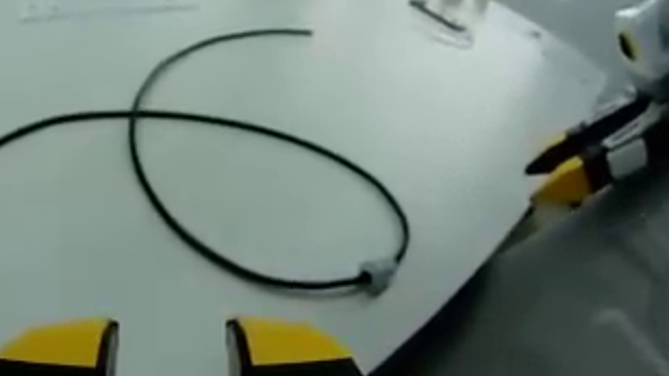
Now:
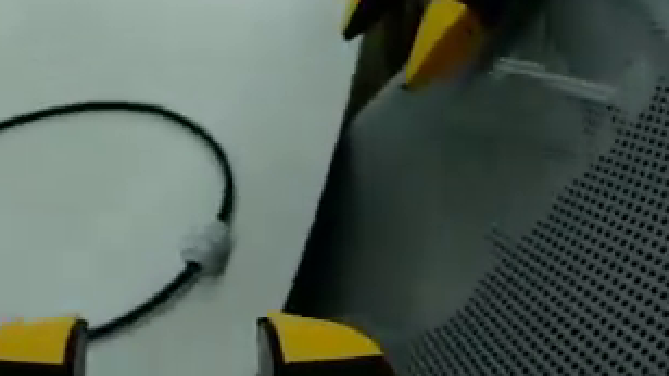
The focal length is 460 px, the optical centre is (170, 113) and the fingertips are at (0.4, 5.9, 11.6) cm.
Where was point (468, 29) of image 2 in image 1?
[579, 178]
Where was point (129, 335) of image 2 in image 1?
[299, 299]
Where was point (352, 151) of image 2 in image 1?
[492, 274]
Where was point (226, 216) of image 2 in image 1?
[398, 260]
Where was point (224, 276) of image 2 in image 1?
[378, 298]
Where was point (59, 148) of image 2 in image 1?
[289, 163]
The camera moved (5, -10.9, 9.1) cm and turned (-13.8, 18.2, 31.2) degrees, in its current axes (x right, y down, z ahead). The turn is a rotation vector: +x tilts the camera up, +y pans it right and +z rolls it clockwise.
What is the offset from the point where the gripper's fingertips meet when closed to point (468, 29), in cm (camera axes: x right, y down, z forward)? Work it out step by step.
In image 1: (579, 178)
Lens distortion: too large to triangulate
Estimated depth ≈ 17.4 cm
Right of the camera ≈ 13.4 cm
Down from the camera ≈ -3.8 cm
Offset = (right, down, depth) - fingertips = (13.4, -3.8, 17.4) - (0.4, 5.9, 11.6) = (13.0, -9.7, 5.8) cm
Would closing now pinch that exact spot? no
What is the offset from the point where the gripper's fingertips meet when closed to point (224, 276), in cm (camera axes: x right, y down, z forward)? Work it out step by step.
In image 1: (378, 298)
Lens distortion: significant, but it mostly cancels in the depth
Corrected for the turn = (378, 298) rotated by (13.8, -18.2, -31.2) degrees = (248, 93)
Parallax in y = 93 - 276 = -183 px
Pixels from centre = 93 - 113 = -20 px
Depth = (focal length * move down - pixels from centre * move ahead) / parallax = (460 * (-10.9) - (-20) * 9.1) / (-183) = (-5014 - (-182)) / (-183) = -4832 / (-183) = 26.4 cm
Right of the camera ≈ 3.2 cm
Down from the camera ≈ 9.8 cm
Offset = (right, down, depth) - fingertips = (3.2, 9.8, 26.4) - (0.4, 5.9, 11.6) = (2.8, 3.9, 14.8) cm
Would closing now pinch that exact spot? no
